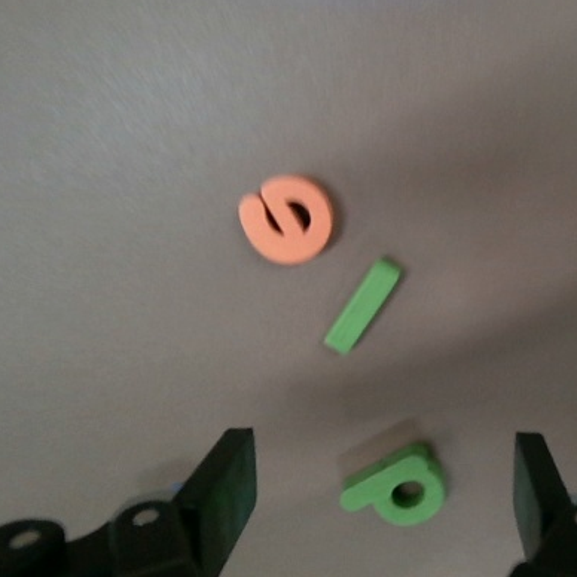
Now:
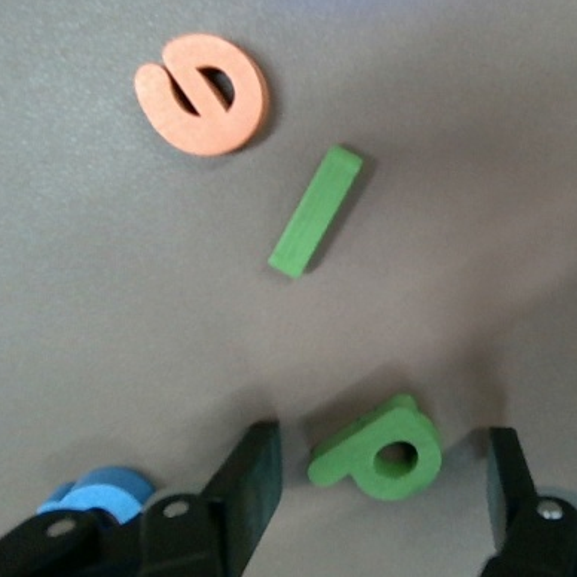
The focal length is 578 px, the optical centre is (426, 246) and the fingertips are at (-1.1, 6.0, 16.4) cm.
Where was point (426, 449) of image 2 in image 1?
[432, 489]
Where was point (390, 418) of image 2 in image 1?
[406, 462]
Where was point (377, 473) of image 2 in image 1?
[392, 504]
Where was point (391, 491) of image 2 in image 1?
[403, 519]
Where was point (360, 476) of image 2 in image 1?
[379, 506]
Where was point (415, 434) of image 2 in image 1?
[425, 476]
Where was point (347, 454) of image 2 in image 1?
[370, 487]
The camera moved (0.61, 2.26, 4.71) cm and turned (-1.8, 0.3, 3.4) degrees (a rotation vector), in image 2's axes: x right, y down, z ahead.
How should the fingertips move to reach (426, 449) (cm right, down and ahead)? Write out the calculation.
Match in image 1: (432, 489)
Lens distortion: small
Corrected for the turn = (432, 489) rotated by (1.8, -0.3, -3.4) degrees = (443, 467)
Disparity in y = 467 - 449 = 18 px
Pixels from centre = 467 - 246 = 221 px
Depth = (focal length * move down - pixels from centre * move ahead) / disparity = (578 * 2.26 - 221 * 4.71) / 18 = (1306.28 - 1040.91) / 18 = 265.37 / 18 = 14.7 cm
Right of the camera = (x - centre x) * depth / focal length = (426 - 426) * 14.7 / 578 = 0.0 cm
Down from the camera = (y - centre y) * depth / focal length = (449 - 246) * 14.7 / 578 = 5.2 cm
Offset = (right, down, depth) - fingertips = (0.0, 5.2, 14.7) - (-1.1, 6.0, 16.4) = (1.1, -0.8, -1.7) cm
Is that point where the fingertips would close? yes
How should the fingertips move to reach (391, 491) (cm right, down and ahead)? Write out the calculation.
Match in image 1: (403, 519)
Lens distortion: small
Corrected for the turn = (403, 519) rotated by (1.8, -0.3, -3.4) degrees = (416, 498)
Disparity in x = 416 - 391 = 25 px
Pixels from centre = 416 - 426 = -10 px
Depth = (focal length * move right - pixels from centre * move ahead) / disparity = (578 * 0.61 - (-10) * 4.71) / 25 = (352.58 - (-47.1)) / 25 = 399.68 / 25 = 16.0 cm
Right of the camera = (x - centre x) * depth / focal length = (391 - 426) * 16.0 / 578 = -1.0 cm
Down from the camera = (y - centre y) * depth / focal length = (491 - 246) * 16.0 / 578 = 6.8 cm
Offset = (right, down, depth) - fingertips = (-1.0, 6.8, 16.0) - (-1.1, 6.0, 16.4) = (0.1, 0.8, -0.4) cm
Is that point where the fingertips would close? yes
